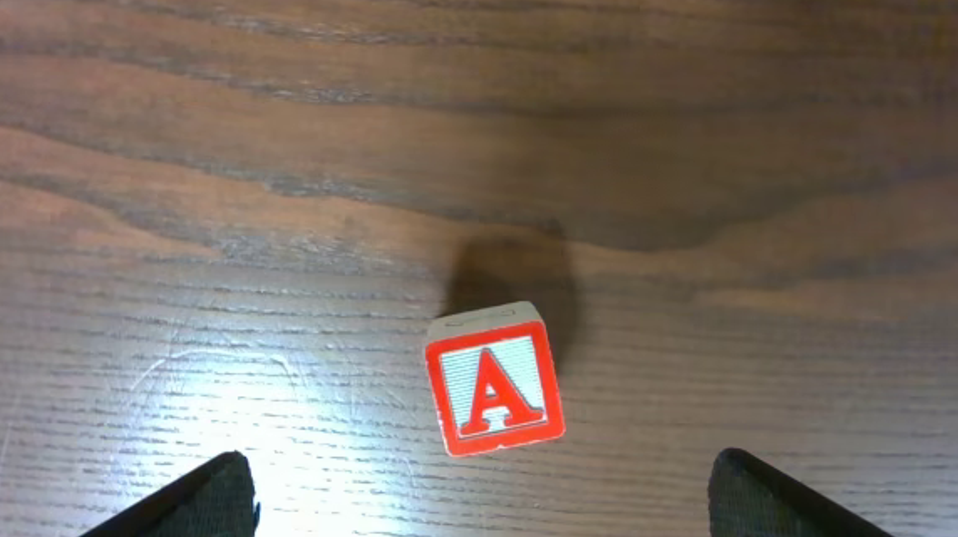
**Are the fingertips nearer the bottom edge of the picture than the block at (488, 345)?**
yes

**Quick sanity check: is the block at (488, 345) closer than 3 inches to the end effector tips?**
yes

